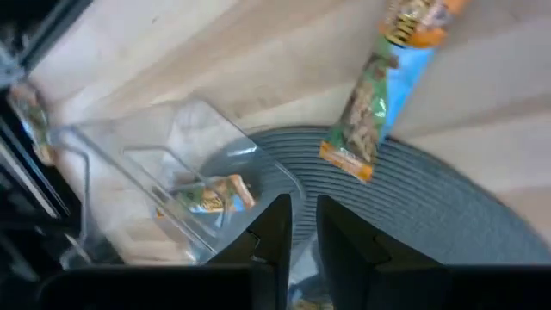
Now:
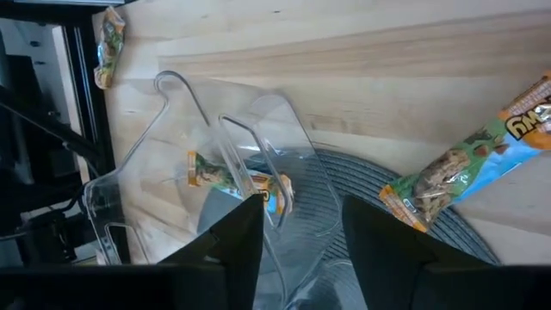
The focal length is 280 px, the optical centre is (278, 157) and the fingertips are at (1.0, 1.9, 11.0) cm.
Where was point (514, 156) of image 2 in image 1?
[411, 64]
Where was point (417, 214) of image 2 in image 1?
[358, 158]
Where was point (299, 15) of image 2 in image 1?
[174, 15]
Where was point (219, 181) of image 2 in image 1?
[181, 203]
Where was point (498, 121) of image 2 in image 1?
[381, 37]
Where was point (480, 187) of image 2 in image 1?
[400, 106]
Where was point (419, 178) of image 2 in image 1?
[342, 123]
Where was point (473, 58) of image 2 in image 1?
out of view
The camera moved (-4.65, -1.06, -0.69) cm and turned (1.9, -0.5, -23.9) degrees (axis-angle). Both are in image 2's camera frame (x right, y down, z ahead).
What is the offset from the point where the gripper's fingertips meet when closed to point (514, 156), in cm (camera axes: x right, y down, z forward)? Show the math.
Same point in image 1: (411, 64)
Lens distortion: small
With the camera's turn undone = (411, 64) rotated by (-1.9, 0.5, 23.9) degrees = (437, 135)
Shift in x = 437 - 514 = -77 px
Pixels from centre = 437 - 278 = 159 px
Depth = (focal length · move right - pixels from centre · move ahead) / shift = (280 · (-4.65) - 159 · (-0.69)) / (-77) = (-1302 - (-109.71)) / (-77) = -1192.29 / (-77) = 15.5 cm
Right of the camera ≈ 13.3 cm
Down from the camera ≈ -0.1 cm
Offset = (right, down, depth) - fingertips = (13.3, -0.1, 15.5) - (1.0, 1.9, 11.0) = (12.3, -2.0, 4.5) cm
Would the fingertips close on that exact spot? no
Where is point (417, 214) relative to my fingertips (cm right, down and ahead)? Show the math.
Same point in image 1: (358, 158)
Lens distortion: small
With the camera's turn undone = (358, 158) rotated by (-1.9, 0.5, 23.9) degrees = (352, 200)
Shift in x = 352 - 417 = -65 px
Pixels from centre = 352 - 278 = 74 px
Depth = (focal length · move right - pixels from centre · move ahead) / shift = (280 · (-4.65) - 74 · (-0.69)) / (-65) = (-1302 - (-51.06)) / (-65) = -1250.94 / (-65) = 19.2 cm
Right of the camera ≈ 9.7 cm
Down from the camera ≈ 4.0 cm
Offset = (right, down, depth) - fingertips = (9.7, 4.0, 19.2) - (1.0, 1.9, 11.0) = (8.7, 2.1, 8.2) cm
Would the fingertips close on that exact spot? no
